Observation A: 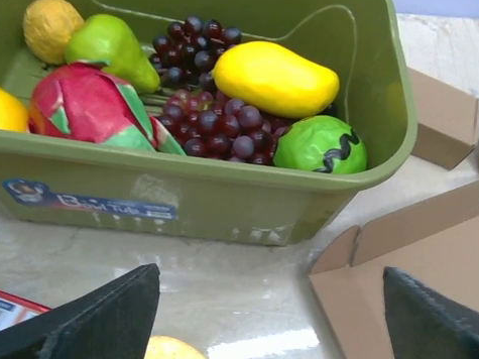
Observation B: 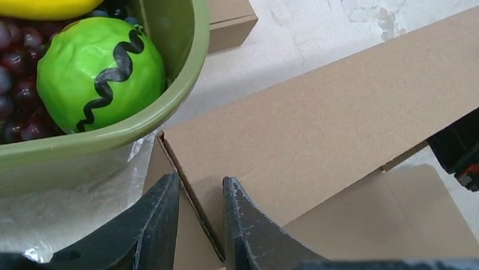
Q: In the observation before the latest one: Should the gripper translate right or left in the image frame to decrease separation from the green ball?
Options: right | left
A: right
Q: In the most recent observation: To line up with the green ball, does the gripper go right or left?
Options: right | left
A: left
